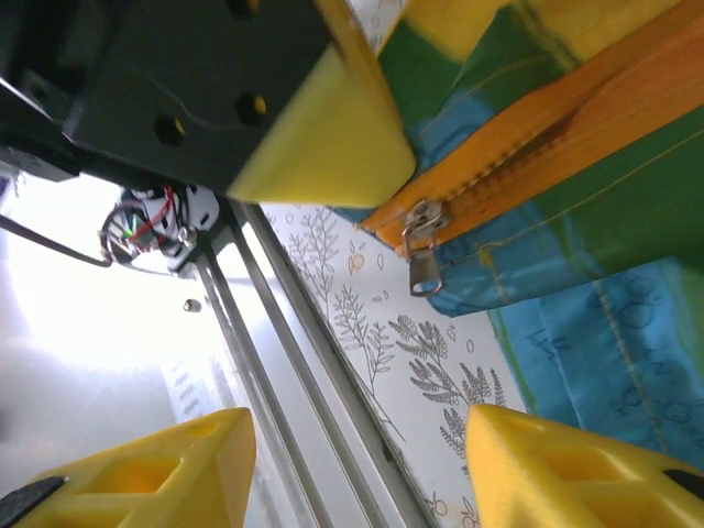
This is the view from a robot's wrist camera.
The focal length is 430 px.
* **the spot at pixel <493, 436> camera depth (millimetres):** 76
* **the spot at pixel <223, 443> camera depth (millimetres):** 74
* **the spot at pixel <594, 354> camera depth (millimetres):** 142
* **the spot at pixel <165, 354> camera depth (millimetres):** 319
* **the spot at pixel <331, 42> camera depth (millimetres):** 69
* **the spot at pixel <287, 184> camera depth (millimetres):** 85
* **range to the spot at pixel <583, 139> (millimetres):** 96
